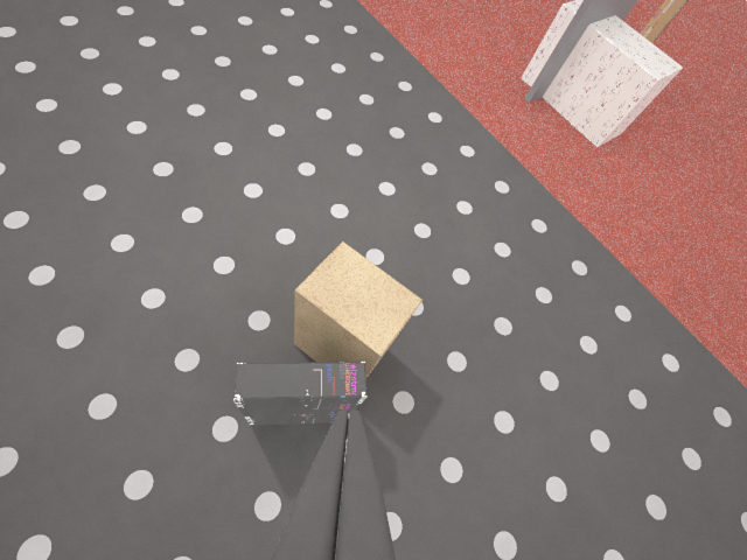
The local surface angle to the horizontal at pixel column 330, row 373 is 0°.
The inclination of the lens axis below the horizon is 61°.
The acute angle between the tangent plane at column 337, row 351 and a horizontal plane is 90°.
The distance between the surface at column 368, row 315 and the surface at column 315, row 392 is 2in.
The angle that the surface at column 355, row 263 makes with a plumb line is 90°.
